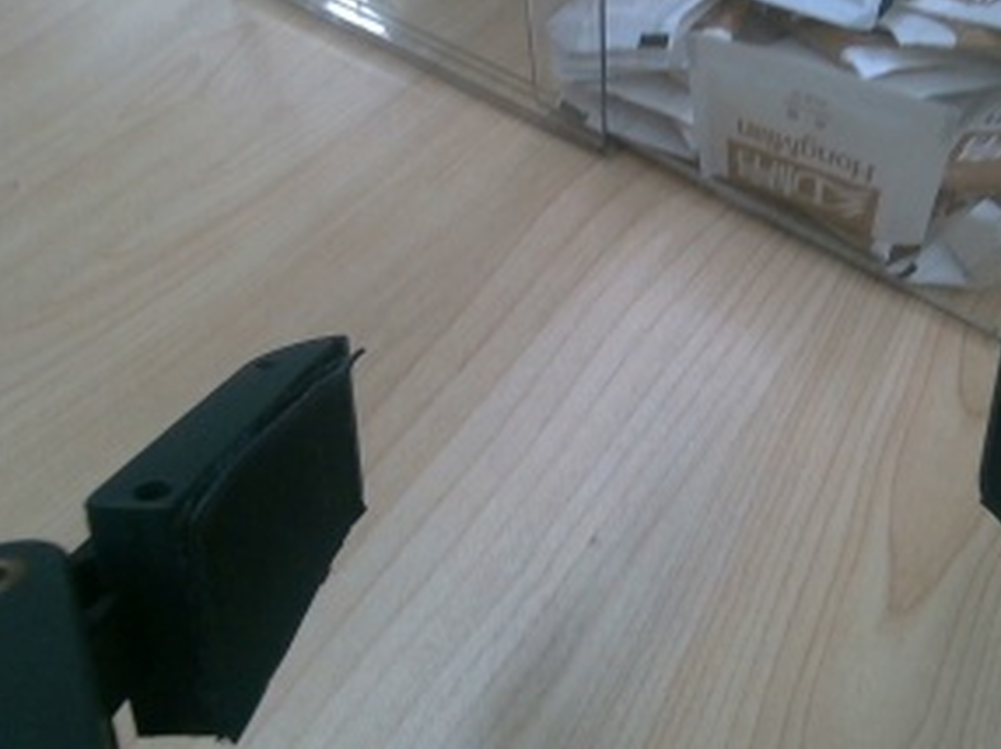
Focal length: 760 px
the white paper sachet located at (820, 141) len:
65 mm
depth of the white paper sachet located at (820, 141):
190 mm
